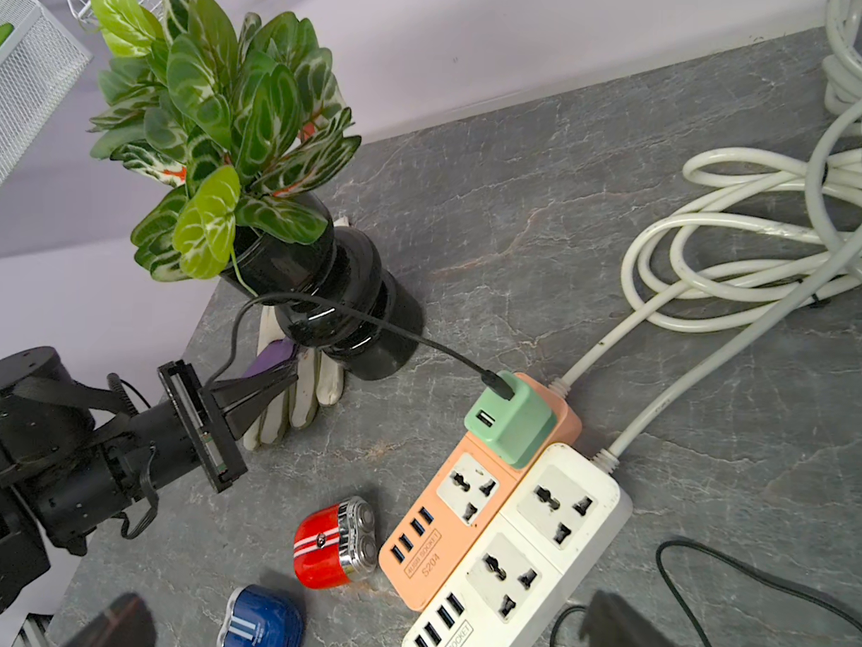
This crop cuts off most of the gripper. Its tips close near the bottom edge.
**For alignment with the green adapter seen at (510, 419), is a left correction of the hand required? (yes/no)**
no

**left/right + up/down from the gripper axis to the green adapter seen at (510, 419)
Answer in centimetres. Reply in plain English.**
In the gripper's frame, pointing the fingers straight at the green adapter seen at (510, 419) calls for a shift of 8.1 cm right and 6.3 cm down.

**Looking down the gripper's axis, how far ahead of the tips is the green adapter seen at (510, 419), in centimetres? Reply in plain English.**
The approach depth from the fingertips to the green adapter seen at (510, 419) is about 16.3 cm.

